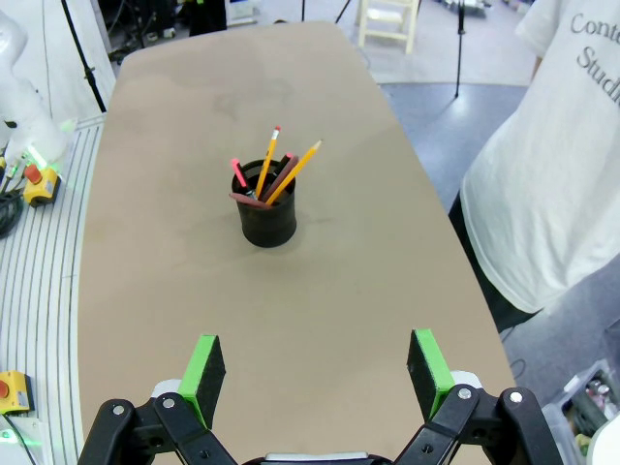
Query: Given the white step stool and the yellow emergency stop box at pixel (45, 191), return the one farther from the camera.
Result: The white step stool
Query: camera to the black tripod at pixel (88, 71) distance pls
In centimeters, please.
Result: 90.5 centimeters
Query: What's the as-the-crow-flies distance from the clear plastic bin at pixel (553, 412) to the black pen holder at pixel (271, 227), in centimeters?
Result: 137.5 centimeters
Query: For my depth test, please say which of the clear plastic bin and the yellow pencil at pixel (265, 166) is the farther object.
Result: The clear plastic bin
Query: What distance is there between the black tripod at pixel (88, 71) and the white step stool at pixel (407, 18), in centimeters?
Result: 255.2 centimeters
